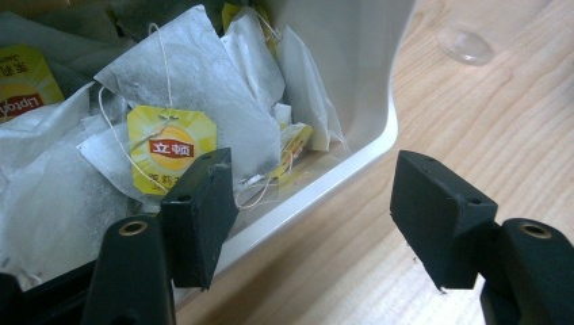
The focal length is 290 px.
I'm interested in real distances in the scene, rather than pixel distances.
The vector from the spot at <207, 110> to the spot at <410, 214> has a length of 8.0 centimetres.
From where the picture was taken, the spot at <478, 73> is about 23.3 centimetres away.
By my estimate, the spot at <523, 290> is 5.3 centimetres from the camera.
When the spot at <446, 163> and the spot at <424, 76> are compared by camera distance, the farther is the spot at <424, 76>.
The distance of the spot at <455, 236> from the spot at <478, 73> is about 21.6 centimetres.
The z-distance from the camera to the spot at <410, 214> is 9.1 centimetres.
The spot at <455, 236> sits 7.2 centimetres from the camera.
